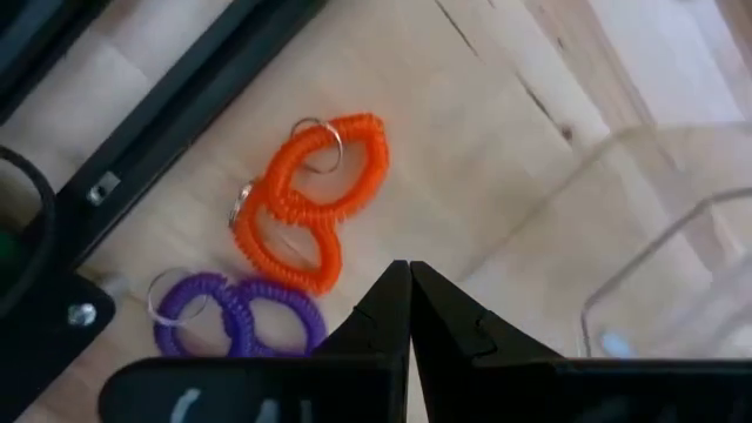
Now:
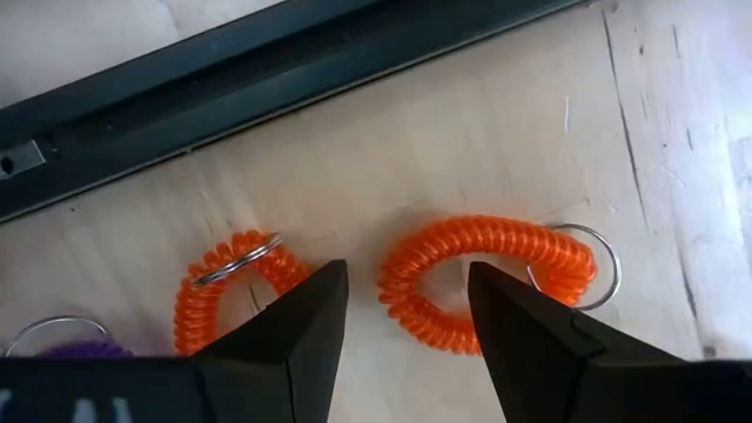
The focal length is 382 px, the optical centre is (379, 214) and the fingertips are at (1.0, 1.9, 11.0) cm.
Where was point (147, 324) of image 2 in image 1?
[224, 260]
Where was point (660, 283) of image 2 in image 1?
[514, 101]
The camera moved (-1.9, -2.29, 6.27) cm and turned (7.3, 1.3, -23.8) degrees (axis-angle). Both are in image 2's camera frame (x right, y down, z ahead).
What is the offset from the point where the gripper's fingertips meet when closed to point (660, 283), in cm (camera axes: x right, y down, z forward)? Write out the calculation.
Same point in image 1: (514, 101)
Lens distortion: small
Without the rotation = (514, 101) rotated by (-7.3, -1.3, 23.8) degrees = (525, 211)
Disparity in x = 525 - 660 = -135 px
Pixels from centre = 525 - 379 = 146 px
Depth = (focal length × move right - pixels from centre × move ahead) / disparity = (382 × (-1.9) - 146 × 6.27) / (-135) = (-725.8 - 915.42) / (-135) = -1641.22 / (-135) = 12.2 cm
Right of the camera ≈ 9.2 cm
Down from the camera ≈ 2.2 cm
Offset = (right, down, depth) - fingertips = (9.2, 2.2, 12.2) - (1.0, 1.9, 11.0) = (8.2, 0.3, 1.2) cm
Between the fingers? no
